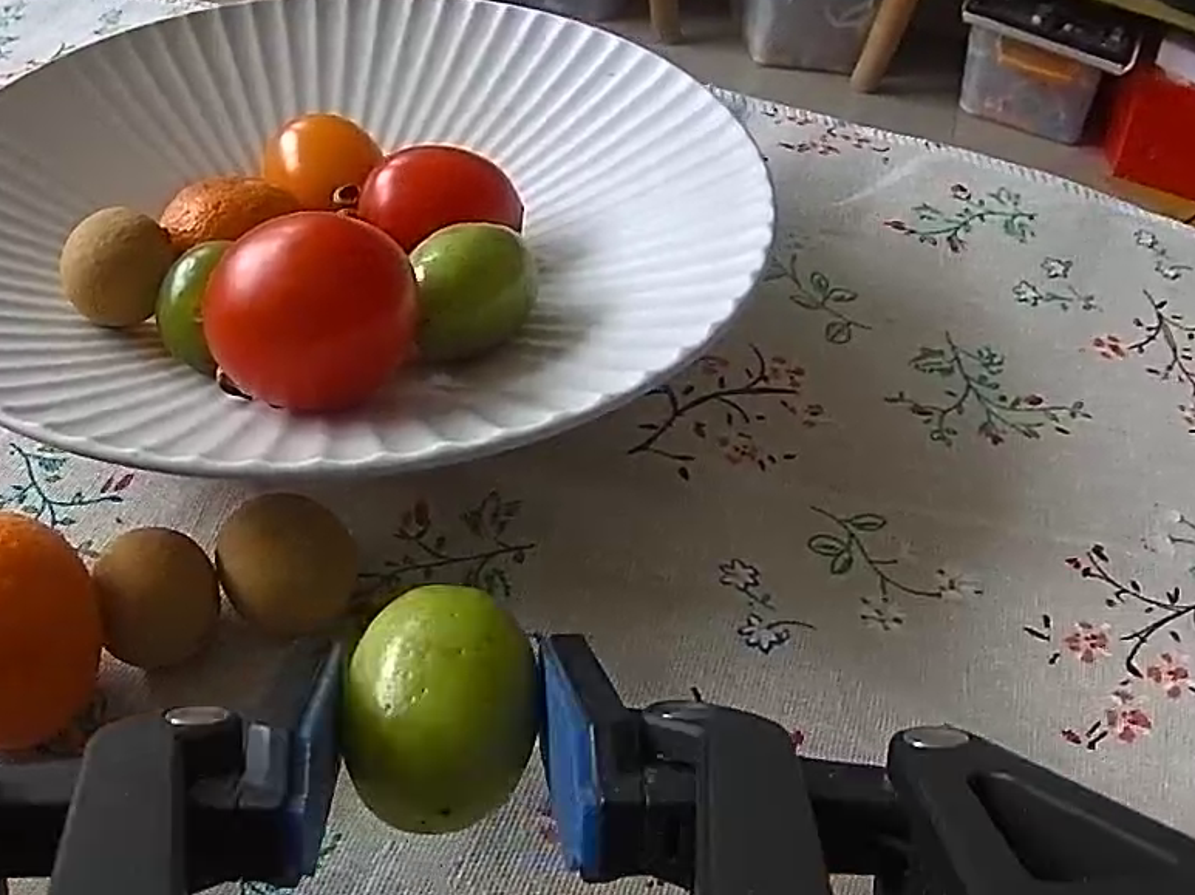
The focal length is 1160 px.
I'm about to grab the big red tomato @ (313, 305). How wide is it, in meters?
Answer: 0.039 m.
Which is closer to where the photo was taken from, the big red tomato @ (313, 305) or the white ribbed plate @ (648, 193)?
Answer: The big red tomato.
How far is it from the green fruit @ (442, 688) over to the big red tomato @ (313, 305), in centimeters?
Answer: 9.5 cm.
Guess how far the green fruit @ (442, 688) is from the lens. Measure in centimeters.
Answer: 12.3 cm.
